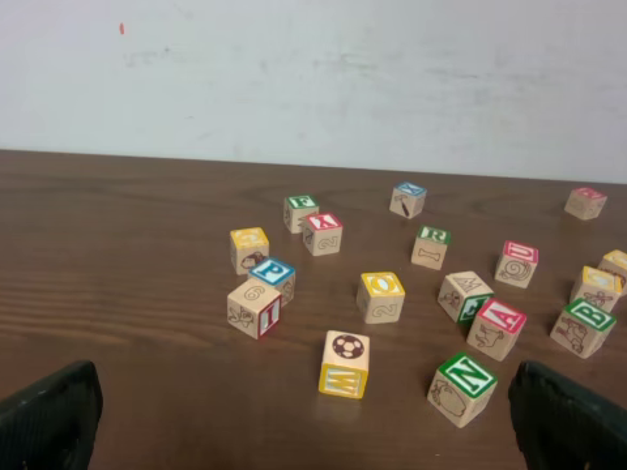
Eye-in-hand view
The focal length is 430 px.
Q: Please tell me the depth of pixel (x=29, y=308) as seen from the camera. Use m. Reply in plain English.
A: Pixel (x=29, y=308) lies at roughly 0.330 metres from the camera.
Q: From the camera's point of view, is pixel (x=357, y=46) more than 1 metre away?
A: nope
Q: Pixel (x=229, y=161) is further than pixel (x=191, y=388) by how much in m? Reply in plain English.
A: Depth-wise, pixel (x=229, y=161) exceeds pixel (x=191, y=388) by 0.329 metres.
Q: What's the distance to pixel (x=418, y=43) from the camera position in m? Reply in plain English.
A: Pixel (x=418, y=43) appears at a camera distance of 0.543 metres.
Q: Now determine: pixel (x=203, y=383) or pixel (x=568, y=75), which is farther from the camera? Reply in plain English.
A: Of pixel (x=203, y=383) and pixel (x=568, y=75), the one farther from the camera is pixel (x=568, y=75).
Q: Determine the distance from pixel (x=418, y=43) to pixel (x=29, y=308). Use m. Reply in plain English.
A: The distance from pixel (x=418, y=43) to pixel (x=29, y=308) is 0.517 metres.
